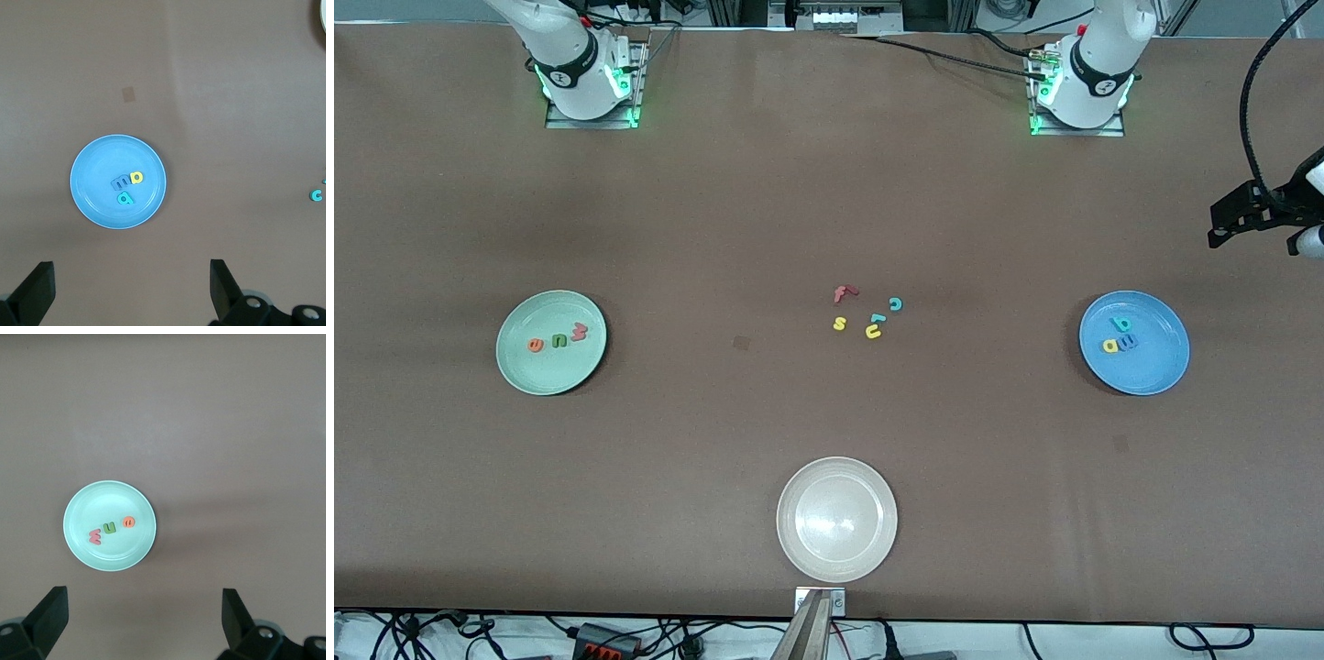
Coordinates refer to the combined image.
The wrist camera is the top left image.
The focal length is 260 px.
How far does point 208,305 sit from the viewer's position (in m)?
0.60

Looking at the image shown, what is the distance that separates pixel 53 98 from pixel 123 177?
22.0 cm

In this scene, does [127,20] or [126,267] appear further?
[126,267]

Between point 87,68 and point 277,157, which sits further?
point 277,157

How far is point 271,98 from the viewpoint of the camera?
0.57 metres

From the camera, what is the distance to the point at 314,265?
60.9 centimetres

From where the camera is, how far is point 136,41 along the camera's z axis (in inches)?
21.17

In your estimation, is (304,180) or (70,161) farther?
(304,180)

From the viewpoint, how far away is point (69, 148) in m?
0.55

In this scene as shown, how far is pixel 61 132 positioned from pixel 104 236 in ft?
0.80

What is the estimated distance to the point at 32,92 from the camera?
0.53m

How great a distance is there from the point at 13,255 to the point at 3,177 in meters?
0.18

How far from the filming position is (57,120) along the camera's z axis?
0.54 m

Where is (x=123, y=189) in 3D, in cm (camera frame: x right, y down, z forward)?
(-8.5, 5.6, 56.0)

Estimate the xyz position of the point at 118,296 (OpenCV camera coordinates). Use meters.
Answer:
(-0.101, 0.303, 0.588)

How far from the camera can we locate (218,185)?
0.58 m

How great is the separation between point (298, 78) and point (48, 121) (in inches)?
21.02
